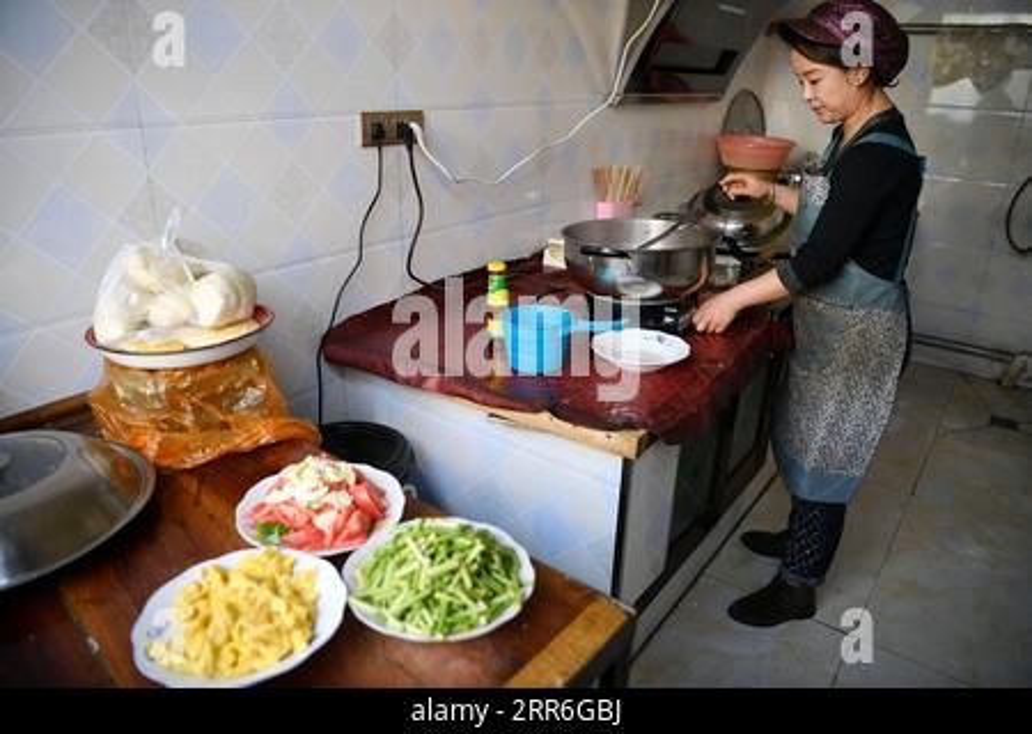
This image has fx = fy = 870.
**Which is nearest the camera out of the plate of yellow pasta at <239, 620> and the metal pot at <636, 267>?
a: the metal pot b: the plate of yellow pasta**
b

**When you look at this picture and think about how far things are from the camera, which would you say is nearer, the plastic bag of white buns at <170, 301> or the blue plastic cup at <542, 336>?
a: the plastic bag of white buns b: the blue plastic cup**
a

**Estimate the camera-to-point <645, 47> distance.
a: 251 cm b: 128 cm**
a

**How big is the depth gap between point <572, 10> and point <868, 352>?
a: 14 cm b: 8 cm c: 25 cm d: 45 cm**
d

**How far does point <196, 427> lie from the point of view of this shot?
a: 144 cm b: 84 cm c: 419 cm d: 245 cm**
a

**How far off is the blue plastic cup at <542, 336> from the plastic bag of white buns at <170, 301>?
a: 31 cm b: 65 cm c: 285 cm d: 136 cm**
b

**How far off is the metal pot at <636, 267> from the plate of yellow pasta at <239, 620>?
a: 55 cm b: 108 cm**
b

